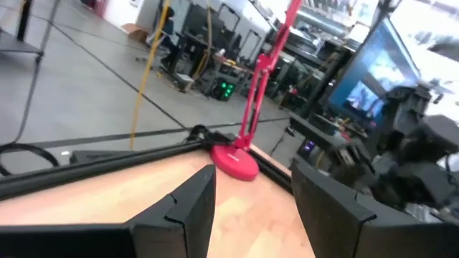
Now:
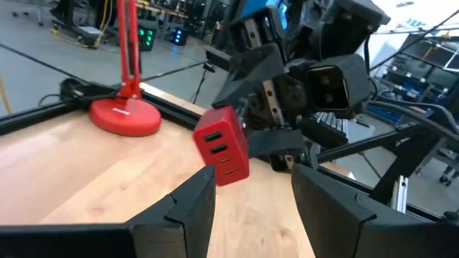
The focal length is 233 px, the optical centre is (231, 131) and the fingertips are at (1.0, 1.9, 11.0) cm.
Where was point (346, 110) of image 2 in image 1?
[434, 203]
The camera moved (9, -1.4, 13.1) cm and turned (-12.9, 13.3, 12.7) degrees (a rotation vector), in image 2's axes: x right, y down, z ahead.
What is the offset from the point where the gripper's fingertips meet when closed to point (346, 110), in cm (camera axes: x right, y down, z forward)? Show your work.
Match in image 1: (434, 203)
Lens distortion: too large to triangulate
Estimated depth ≈ 21.6 cm
Right of the camera = (x − centre x) × depth / focal length = (346 − 231) × 21.6 / 233 = 10.7 cm
Down from the camera = (y − centre y) × depth / focal length = (110 − 131) × 21.6 / 233 = -1.9 cm
From the fingertips = (right, down, depth) − fingertips = (10.7, -1.9, 21.6) − (1.0, 1.9, 11.0) = (9.7, -3.8, 10.6) cm
Is that point where the fingertips would close? no
